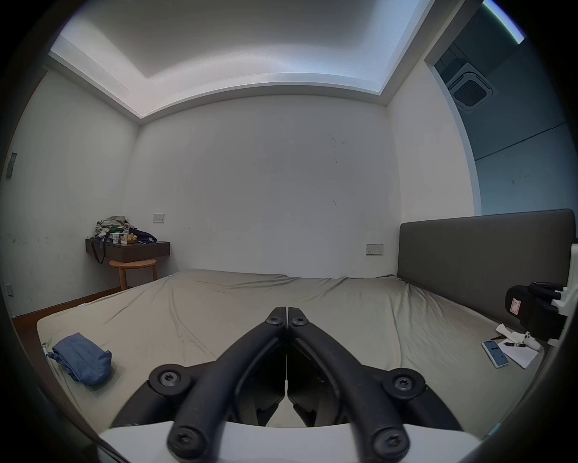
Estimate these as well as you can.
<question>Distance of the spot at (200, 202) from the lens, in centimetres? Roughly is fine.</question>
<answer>About 150 centimeters</answer>
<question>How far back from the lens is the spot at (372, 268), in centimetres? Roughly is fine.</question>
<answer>About 143 centimeters</answer>
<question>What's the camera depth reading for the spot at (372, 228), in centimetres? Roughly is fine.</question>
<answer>About 143 centimeters</answer>
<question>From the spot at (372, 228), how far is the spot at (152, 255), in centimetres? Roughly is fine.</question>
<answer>About 203 centimeters</answer>
